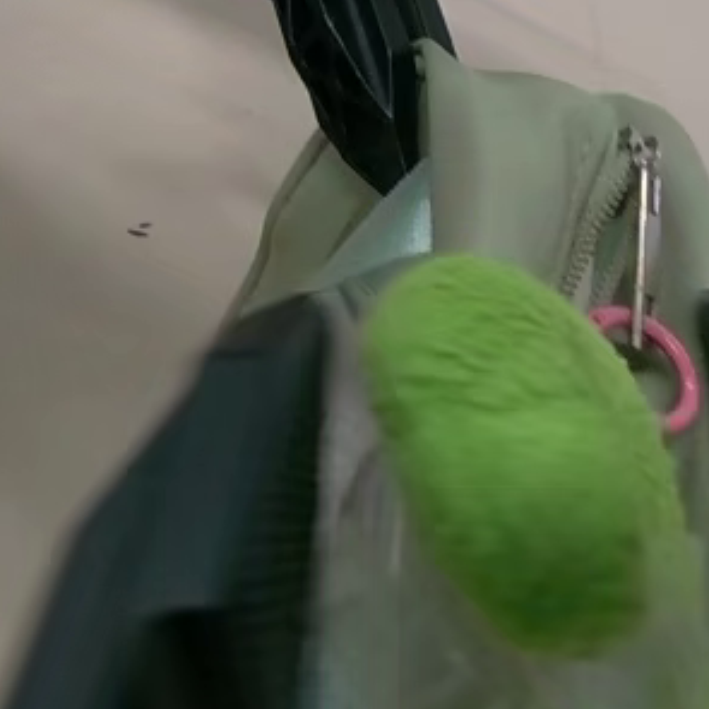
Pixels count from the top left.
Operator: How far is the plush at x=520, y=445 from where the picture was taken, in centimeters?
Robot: About 8.2 centimeters.
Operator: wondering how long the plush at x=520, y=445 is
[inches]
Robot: About 1.6 inches.
